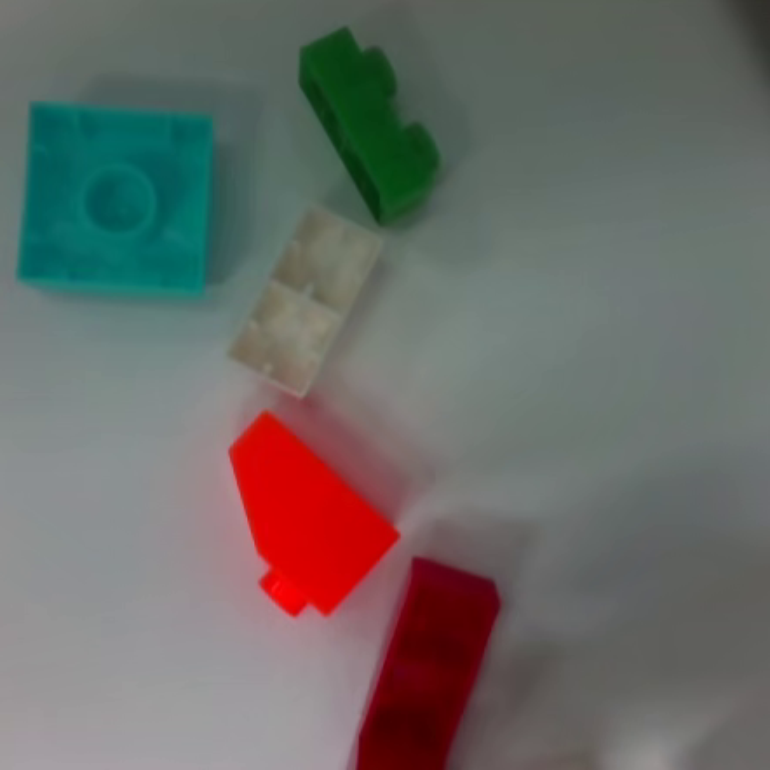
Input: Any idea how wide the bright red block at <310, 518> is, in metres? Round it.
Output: 0.02 metres
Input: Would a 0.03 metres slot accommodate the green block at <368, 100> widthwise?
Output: yes
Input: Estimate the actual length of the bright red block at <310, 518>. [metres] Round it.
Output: 0.03 metres
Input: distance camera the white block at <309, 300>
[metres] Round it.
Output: 0.18 metres
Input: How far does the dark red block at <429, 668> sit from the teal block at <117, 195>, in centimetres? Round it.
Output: 10 centimetres
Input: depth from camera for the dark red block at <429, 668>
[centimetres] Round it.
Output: 18 centimetres
